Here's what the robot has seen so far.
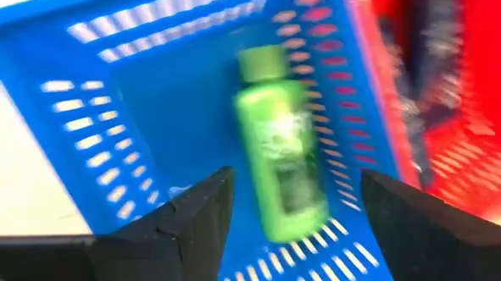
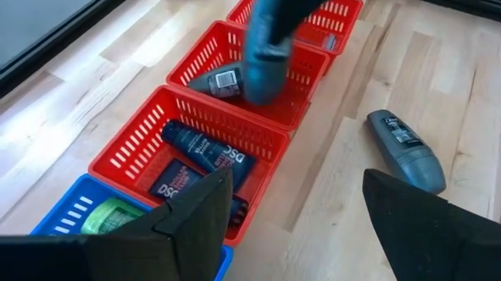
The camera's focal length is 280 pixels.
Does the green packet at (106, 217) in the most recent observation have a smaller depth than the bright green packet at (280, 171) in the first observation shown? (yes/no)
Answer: no
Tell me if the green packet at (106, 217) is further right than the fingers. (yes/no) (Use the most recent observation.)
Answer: no
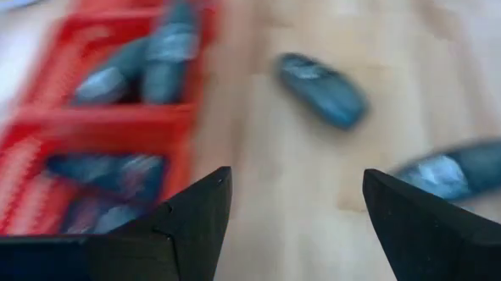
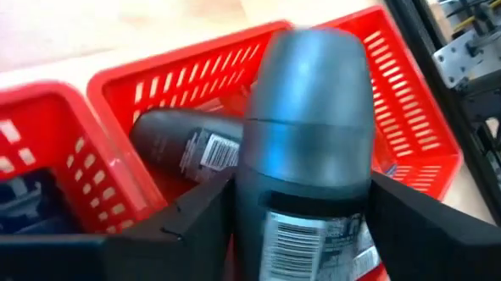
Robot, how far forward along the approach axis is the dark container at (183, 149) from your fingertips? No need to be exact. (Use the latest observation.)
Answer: about 0.03 m
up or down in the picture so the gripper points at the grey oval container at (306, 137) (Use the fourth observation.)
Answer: up
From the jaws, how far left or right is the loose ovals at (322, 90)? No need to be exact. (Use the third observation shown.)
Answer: 0.03 m right
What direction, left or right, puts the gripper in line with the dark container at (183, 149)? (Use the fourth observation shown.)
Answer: left
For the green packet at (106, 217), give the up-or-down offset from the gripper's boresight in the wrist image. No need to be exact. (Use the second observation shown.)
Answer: 0.09 m down
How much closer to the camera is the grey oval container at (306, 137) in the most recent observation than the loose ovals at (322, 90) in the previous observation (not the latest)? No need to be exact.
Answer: 0.17 m
